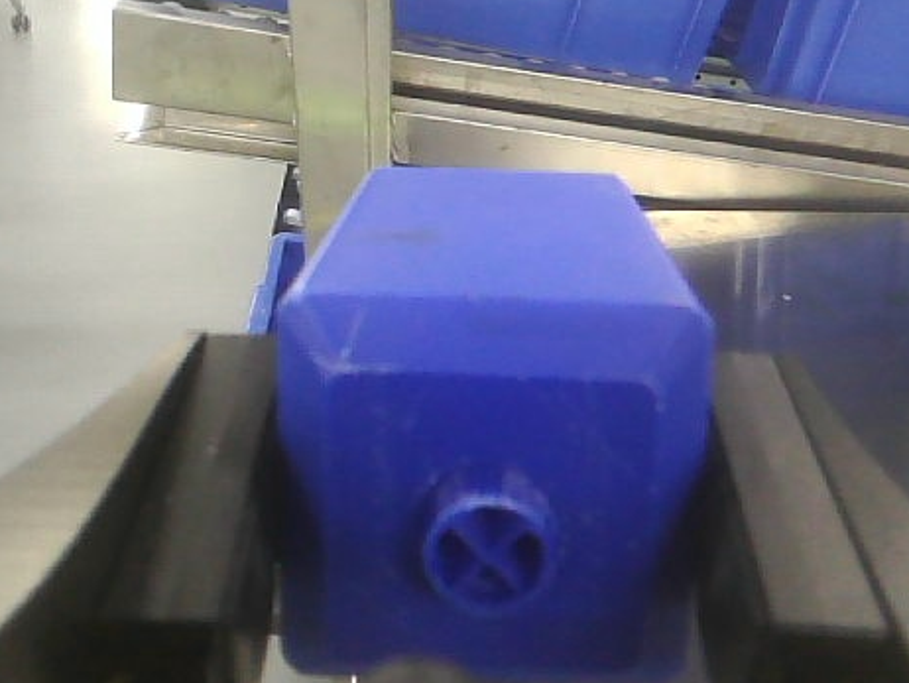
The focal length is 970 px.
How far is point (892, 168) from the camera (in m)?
0.749
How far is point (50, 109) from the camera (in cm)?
240.1
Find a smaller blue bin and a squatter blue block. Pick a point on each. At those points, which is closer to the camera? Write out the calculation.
Smaller blue bin: pixel (894, 14), depth ≈ 72.9 cm
Squatter blue block: pixel (496, 339), depth ≈ 8.8 cm
Depths: 8.8 < 72.9
Closer to the camera: squatter blue block
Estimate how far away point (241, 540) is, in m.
0.082
